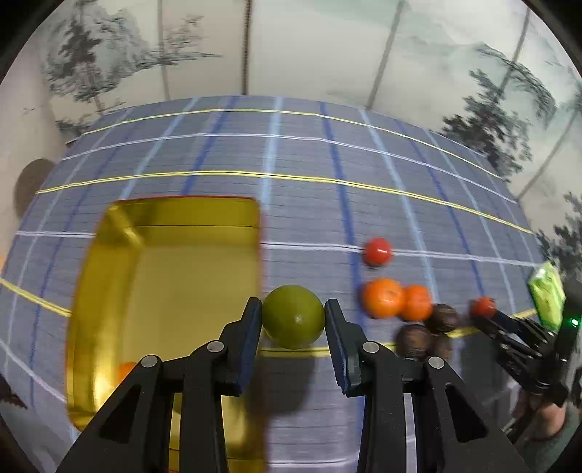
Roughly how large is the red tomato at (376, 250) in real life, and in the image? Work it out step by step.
Actual size ≈ 3.0 cm
Opposite edges: (375, 237), (378, 266)
Size in the image = √((378 - 375)² + (266 - 237)²) = 29 px
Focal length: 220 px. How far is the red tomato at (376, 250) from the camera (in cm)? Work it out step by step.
Depth = focal length · actual size / size in the image = 220 · 3.0 / 29 = 22.8 cm
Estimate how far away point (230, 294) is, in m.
0.201
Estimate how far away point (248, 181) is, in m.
0.282
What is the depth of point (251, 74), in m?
0.635
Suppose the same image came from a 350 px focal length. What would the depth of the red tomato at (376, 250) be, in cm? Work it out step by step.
Depth = focal length · actual size / size in the image = 350 · 3.0 / 29 = 36.2 cm
